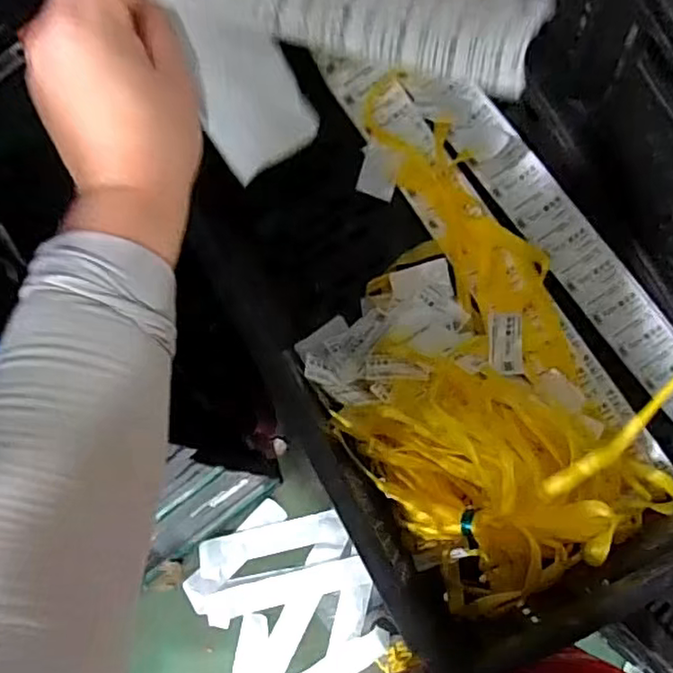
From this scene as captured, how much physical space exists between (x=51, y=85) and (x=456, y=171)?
0.454 meters

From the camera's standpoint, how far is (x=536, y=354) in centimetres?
63.2

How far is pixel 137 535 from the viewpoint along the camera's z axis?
26.6cm

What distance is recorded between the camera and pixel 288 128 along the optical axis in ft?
1.263

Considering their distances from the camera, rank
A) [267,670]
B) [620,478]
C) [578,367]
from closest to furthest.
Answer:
[620,478] → [578,367] → [267,670]

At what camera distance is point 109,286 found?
27.7cm

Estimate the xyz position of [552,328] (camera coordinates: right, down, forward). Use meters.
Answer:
(0.216, -0.003, 0.630)

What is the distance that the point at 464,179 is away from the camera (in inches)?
26.80

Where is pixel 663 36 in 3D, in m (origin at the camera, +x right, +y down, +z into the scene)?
(0.238, -0.208, 0.497)

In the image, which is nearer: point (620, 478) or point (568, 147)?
point (620, 478)

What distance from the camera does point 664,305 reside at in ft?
2.081

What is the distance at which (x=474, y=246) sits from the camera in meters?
0.656

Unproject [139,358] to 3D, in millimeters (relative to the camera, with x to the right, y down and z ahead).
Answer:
(-85, 12, 278)

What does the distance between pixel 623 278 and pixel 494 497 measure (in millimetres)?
280

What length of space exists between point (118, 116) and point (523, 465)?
0.374m

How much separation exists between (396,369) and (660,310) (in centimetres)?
27.2

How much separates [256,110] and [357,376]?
28.8cm

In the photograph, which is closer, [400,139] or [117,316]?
[117,316]

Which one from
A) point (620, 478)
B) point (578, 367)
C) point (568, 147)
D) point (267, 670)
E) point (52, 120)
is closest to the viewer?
point (52, 120)

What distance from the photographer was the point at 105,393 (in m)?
0.258

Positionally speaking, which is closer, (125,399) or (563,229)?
(125,399)

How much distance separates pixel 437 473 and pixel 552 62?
1.335 ft

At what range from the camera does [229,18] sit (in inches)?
14.25
